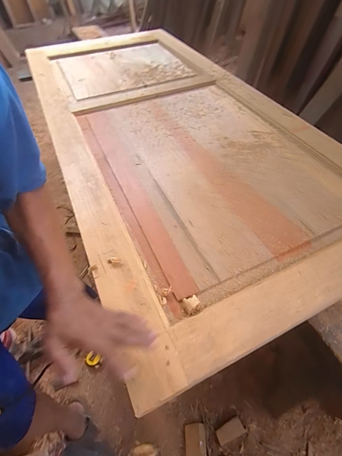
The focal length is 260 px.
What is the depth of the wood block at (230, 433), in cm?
89.3
